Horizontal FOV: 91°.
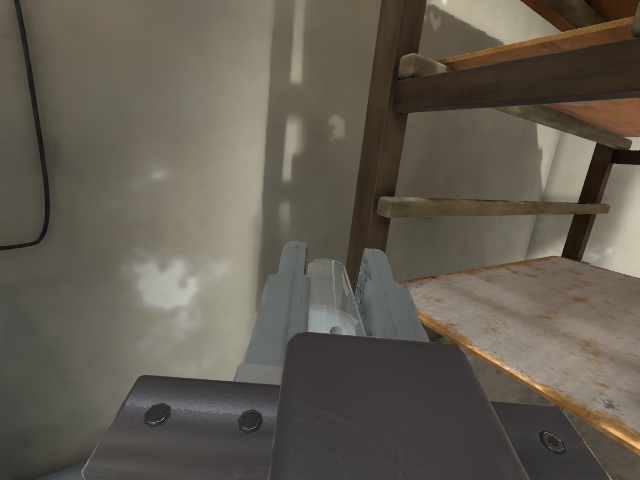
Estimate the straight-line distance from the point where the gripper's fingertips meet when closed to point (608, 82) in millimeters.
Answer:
249

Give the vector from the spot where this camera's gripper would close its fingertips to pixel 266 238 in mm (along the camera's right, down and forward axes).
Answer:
(-136, -18, 613)

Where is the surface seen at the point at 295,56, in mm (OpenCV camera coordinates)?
(-53, -399, 689)

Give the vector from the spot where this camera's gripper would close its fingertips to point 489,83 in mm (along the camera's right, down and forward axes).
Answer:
(153, -162, 141)

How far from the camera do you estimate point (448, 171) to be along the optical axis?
107.5 centimetres

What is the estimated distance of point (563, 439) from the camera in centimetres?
6.5

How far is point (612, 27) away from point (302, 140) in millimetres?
569

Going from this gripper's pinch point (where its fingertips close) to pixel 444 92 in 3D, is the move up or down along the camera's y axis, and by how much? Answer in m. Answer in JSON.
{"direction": "up", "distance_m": 0.172}

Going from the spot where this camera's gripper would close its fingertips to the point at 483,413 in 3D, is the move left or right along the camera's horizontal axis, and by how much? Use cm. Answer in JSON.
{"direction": "right", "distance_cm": 1.7}

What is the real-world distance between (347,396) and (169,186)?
66.5 centimetres

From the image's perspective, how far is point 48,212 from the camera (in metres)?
0.509

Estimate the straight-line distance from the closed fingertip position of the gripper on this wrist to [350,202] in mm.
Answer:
738

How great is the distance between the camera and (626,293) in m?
0.660

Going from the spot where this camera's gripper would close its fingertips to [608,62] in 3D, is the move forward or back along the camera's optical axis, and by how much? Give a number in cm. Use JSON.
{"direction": "forward", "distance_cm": 7.0}

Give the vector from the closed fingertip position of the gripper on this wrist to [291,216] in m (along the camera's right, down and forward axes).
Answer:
(-0.077, -0.073, 0.634)

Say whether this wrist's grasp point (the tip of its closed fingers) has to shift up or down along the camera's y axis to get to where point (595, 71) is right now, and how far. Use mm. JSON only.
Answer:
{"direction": "up", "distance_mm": 139}

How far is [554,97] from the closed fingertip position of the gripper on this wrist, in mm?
246

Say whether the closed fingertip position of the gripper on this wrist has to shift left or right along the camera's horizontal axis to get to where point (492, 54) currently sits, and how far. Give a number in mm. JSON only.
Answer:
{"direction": "right", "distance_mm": 183}

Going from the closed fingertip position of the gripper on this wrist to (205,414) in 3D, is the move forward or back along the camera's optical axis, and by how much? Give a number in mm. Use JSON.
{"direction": "back", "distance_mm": 96}

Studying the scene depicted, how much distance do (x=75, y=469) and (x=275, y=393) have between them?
0.897m
